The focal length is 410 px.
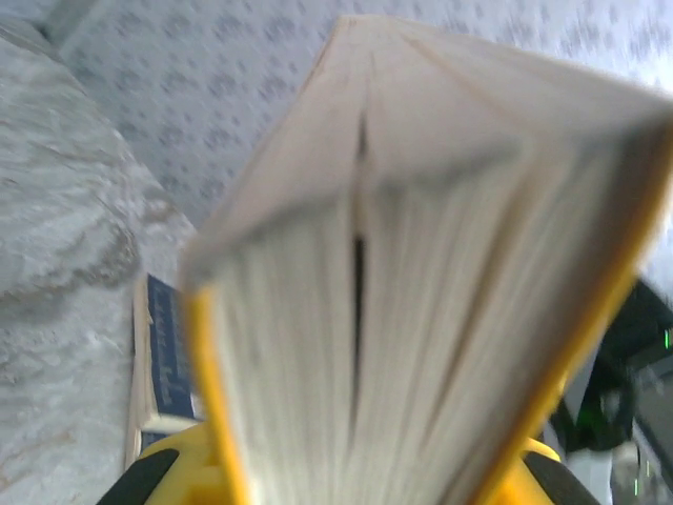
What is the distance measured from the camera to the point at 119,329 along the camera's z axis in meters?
0.448

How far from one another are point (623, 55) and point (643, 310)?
45.4 cm

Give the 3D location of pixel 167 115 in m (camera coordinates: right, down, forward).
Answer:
(-0.296, -0.235, 0.698)

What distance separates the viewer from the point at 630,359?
30.0cm

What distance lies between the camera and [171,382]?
1.401 feet

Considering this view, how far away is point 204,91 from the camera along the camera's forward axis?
26.68 inches

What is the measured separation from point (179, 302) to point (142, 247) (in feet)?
0.320

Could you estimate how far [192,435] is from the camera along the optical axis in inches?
2.66

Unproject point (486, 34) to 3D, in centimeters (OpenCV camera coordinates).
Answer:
(20.7, -31.3, 58.6)

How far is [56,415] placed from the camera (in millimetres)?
349

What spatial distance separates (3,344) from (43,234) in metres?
0.138

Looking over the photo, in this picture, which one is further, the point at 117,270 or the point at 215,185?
the point at 215,185

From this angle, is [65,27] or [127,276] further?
[65,27]

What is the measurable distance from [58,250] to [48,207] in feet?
0.196

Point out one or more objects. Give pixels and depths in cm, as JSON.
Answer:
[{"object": "dark blue book", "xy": [163, 358], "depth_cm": 43.9}]

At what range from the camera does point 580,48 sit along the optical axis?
0.569 meters

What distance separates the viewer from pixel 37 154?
494 millimetres

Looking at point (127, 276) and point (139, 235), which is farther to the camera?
point (139, 235)
